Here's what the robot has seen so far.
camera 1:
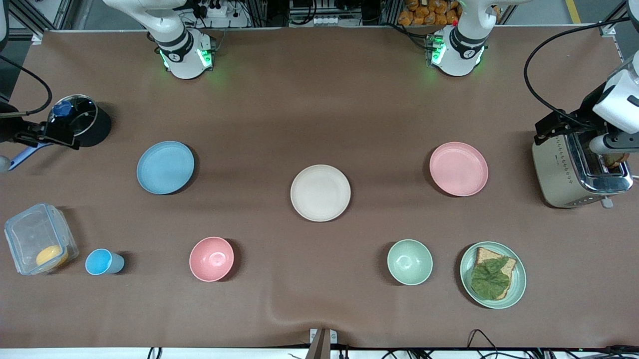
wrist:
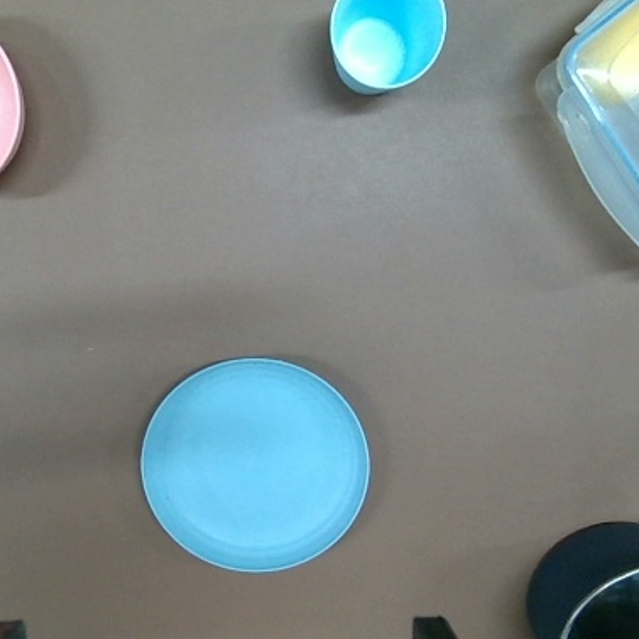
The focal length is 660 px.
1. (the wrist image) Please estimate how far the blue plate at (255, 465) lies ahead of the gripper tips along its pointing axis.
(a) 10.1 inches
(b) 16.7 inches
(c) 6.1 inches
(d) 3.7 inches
(b) 16.7 inches
